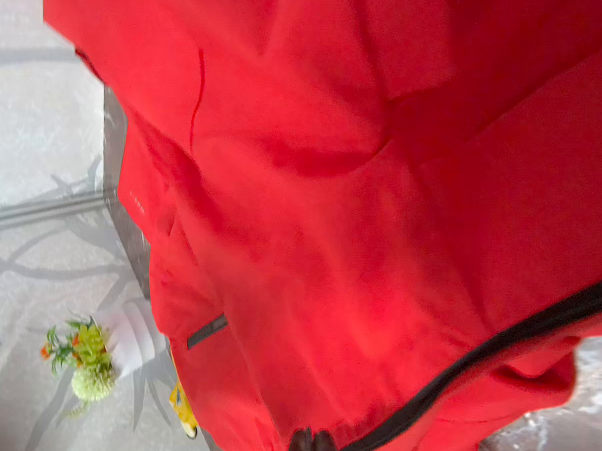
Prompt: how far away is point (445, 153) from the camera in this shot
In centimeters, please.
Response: 11.0 cm

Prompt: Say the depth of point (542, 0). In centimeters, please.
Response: 9.4 cm

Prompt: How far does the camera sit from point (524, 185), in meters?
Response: 0.096 m

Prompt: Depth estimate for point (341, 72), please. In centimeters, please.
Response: 11.3 cm

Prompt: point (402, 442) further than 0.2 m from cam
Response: Nope

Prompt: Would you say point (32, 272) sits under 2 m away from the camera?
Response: Yep

